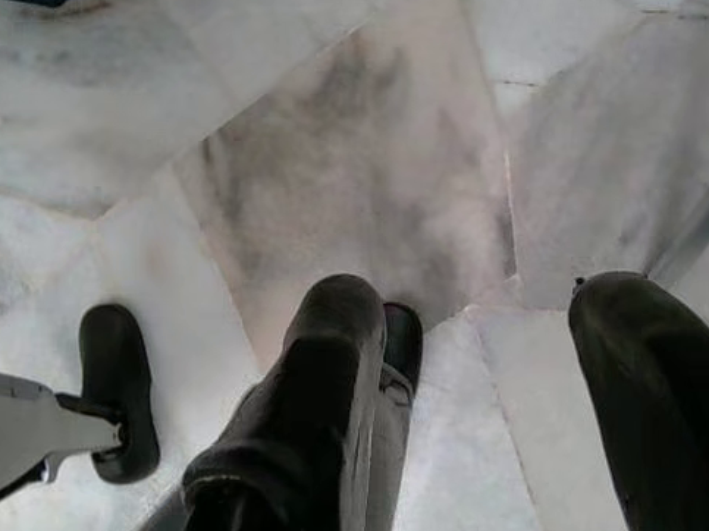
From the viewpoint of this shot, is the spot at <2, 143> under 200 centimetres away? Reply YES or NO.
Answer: YES
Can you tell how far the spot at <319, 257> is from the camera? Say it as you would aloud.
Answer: sixty-four centimetres
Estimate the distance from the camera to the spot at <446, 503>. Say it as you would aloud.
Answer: sixty-three centimetres
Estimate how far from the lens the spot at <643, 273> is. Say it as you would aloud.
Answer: sixty centimetres
